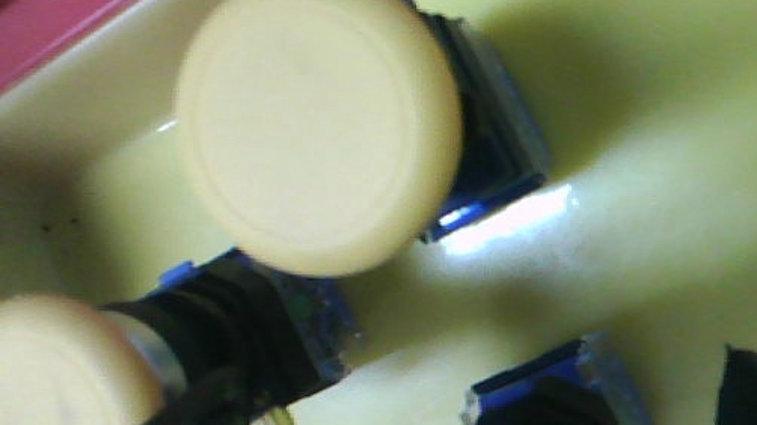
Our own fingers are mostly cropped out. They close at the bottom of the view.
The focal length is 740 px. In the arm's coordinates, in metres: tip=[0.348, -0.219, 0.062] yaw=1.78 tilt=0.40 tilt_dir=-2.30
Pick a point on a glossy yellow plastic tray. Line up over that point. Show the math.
Glossy yellow plastic tray: at (732, 47)
Spot straight below the gripper: (497, 418)
Offset right in the picture ≈ 0.039 m
Offset up in the picture ≈ 0.063 m
Picture right, in the arm's axes = (cos(yaw), sin(yaw)) = (cos(1.78), sin(1.78)) = (-0.208, 0.978)
Picture up, in the arm's axes = (-sin(yaw), cos(yaw)) = (-0.978, -0.208)
Move = offset right × picture right + offset up × picture up = 0.039 × (-0.208, 0.978) + 0.063 × (-0.978, -0.208) = (-0.070, 0.025) m
Target = tip + move = (0.348, -0.219) + (-0.070, 0.025) = (0.278, -0.194) m
Distance to move = √((-0.070)² + 0.025²) = 0.074 m
Lined up before the move (within 0.02 m)? 0.074 ≥ 0.02, so no
